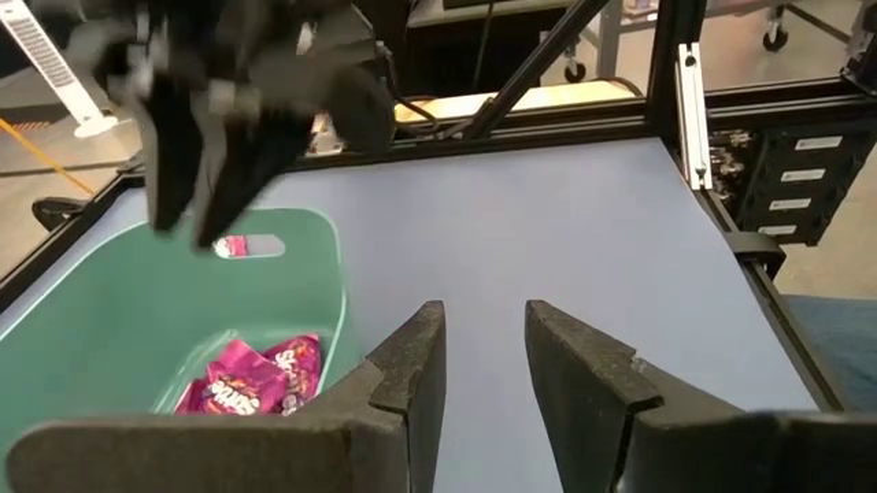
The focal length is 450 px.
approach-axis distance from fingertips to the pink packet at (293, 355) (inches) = 8
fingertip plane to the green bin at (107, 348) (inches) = 7
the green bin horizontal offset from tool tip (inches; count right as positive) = -10
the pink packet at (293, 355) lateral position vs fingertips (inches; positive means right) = -5
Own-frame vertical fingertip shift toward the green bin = down
